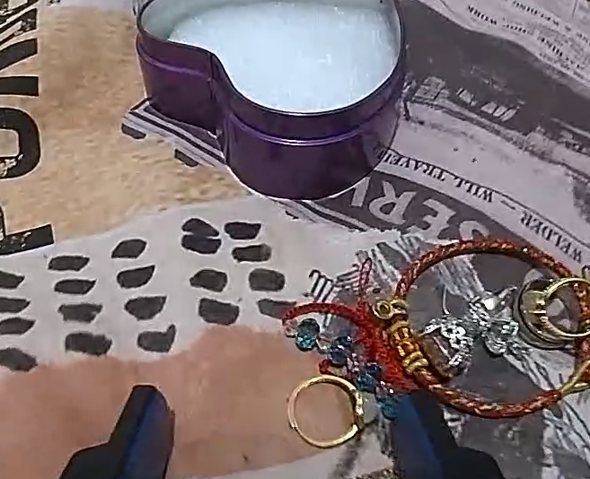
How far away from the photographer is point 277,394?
13.4 cm

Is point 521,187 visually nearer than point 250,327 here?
No

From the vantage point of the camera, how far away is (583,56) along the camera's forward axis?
245 millimetres

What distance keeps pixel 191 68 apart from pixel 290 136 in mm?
46

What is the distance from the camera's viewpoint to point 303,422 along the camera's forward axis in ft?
0.425

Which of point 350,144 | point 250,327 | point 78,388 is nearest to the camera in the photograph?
point 78,388

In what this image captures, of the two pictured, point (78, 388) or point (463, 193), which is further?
point (463, 193)

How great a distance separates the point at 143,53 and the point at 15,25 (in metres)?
0.070

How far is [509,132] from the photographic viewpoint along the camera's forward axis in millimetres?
197

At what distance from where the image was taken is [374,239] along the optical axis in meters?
0.167

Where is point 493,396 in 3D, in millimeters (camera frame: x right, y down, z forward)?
(53, 41, 137)

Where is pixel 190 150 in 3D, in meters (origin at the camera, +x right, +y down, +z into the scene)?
(-0.036, -0.031, 0.188)

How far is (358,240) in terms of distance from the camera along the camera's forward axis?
16.7 cm

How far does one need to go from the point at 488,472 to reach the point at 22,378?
10.2 centimetres

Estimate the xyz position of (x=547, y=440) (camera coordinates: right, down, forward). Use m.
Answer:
(0.066, 0.052, 0.127)

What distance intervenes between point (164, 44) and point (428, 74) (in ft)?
0.355

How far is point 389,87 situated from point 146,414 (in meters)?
0.123

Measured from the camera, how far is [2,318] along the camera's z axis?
0.427 ft

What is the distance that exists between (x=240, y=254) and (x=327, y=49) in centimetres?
8.3

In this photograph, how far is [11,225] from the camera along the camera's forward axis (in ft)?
0.521

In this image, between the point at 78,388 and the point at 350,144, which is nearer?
the point at 78,388

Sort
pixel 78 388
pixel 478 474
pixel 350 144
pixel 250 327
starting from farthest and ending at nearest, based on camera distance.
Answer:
pixel 350 144, pixel 250 327, pixel 78 388, pixel 478 474

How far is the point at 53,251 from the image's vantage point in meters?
0.155
